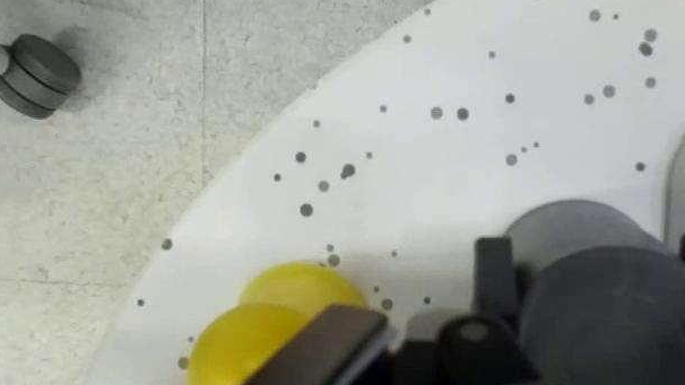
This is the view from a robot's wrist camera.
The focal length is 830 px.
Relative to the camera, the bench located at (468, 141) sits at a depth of 20.1 centimetres.
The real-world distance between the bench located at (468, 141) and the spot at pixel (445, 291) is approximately 3.8 centimetres.
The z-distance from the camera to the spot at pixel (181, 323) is 22.0 centimetres.
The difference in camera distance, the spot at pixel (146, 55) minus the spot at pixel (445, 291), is 60.3 centimetres.
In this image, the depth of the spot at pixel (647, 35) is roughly 19.0 centimetres.
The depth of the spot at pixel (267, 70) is 78.8 centimetres.
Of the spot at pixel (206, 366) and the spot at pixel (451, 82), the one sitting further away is the spot at pixel (451, 82).
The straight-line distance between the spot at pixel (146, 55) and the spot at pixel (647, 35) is 67.4 centimetres.
